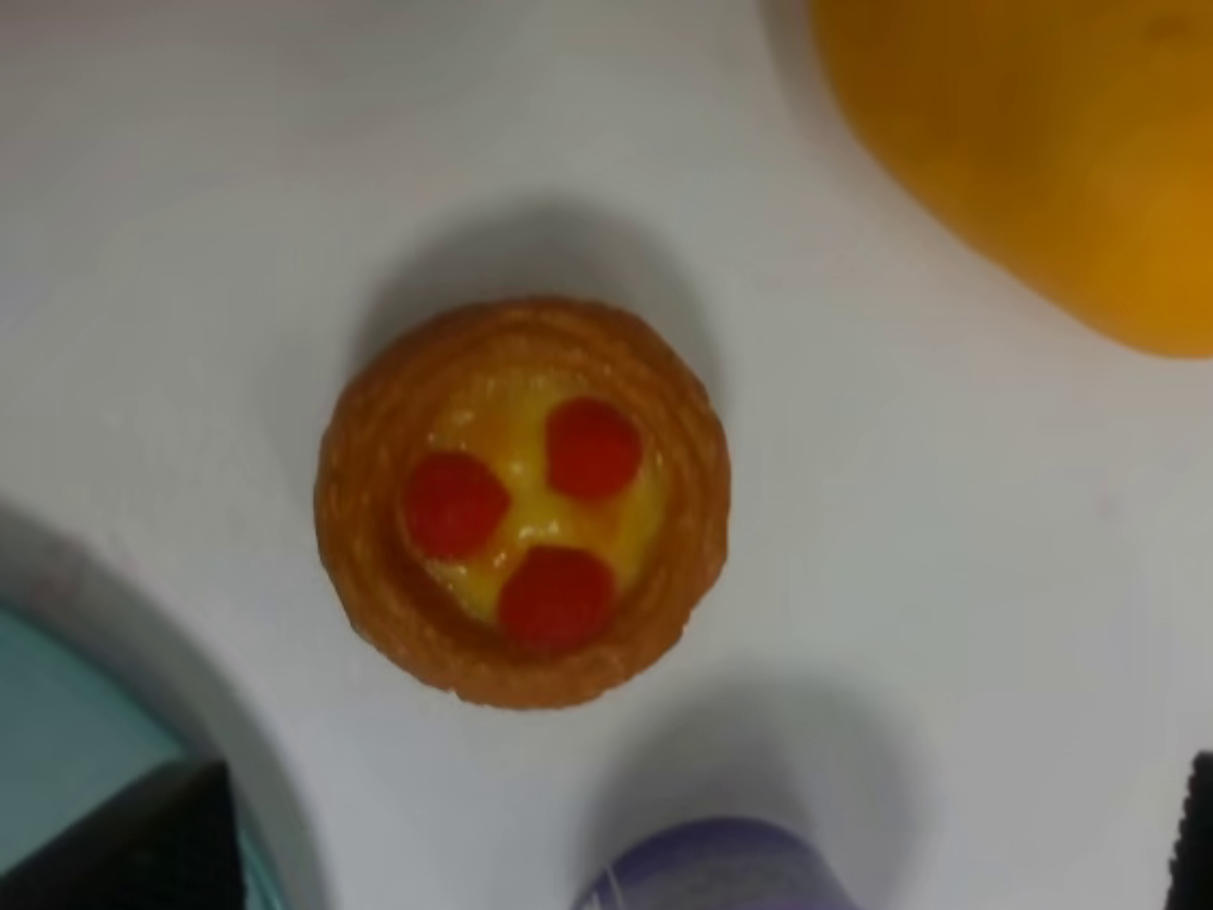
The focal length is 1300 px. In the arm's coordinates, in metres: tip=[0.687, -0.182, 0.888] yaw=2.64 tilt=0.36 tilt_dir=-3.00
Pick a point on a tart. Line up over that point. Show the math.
Tart: pixel (520, 500)
Going straight down, the gripper lands at: (533, 604)
Error right in the picture ≈ -0.002 m
Error up in the picture ≈ 0.017 m
Picture right, in the arm's axes = (cos(yaw), sin(yaw)) = (cos(2.64), sin(2.64)) = (-0.877, 0.481)
Picture up, in the arm's axes = (-sin(yaw), cos(yaw)) = (-0.481, -0.877)
Move = error right · picture right + error up · picture up = -0.002 · (-0.877, 0.481) + 0.017 · (-0.481, -0.877) = (-0.006, -0.016) m
New position = tip + move = (0.687, -0.182) + (-0.006, -0.016) = (0.681, -0.198) m
Distance to move = √((-0.006)² + (-0.016)²) = 0.017 m
Lined up to begin with (within 0.02 m)? 0.017 < 0.02, so yes
